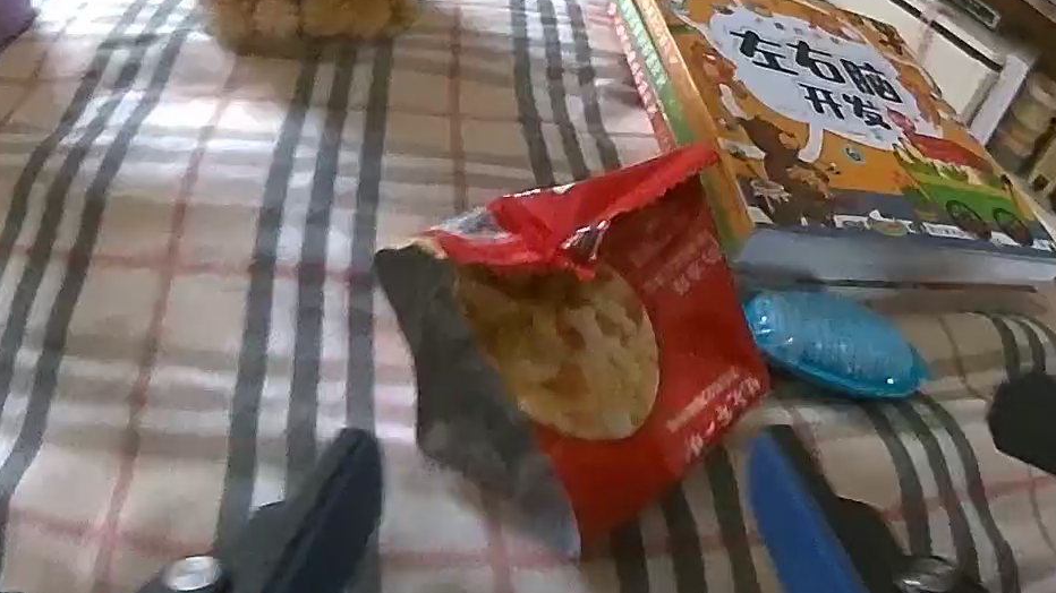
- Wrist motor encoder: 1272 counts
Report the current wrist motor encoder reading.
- The wrist motor encoder reads 1272 counts.
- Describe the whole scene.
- A red and grey packet with a picture of food on it sits on a plaid cloth in front of the gripper. To its right are a small shiny blue packet and a colourful book with Chinese writing on the cover. Part of another yellowish item shows at the top edge.
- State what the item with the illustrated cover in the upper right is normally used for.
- Reading and learning
- 100 mm wide hole, the open red snack bag at (594, 352) pass or not
Yes or no?
- yes
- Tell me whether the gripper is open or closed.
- The gripper is open, with a wide gap between its two fingers.
- Say the depth of the open red snack bag at (594, 352). In millimetres, please. Tell me briefly.
- Somewhere near 133 mm.
- Next: the small blue wrapper at (833, 343) or the picture book at (808, 113), which is closer to the camera? Tell me briefly.
- The small blue wrapper, by the look of it.
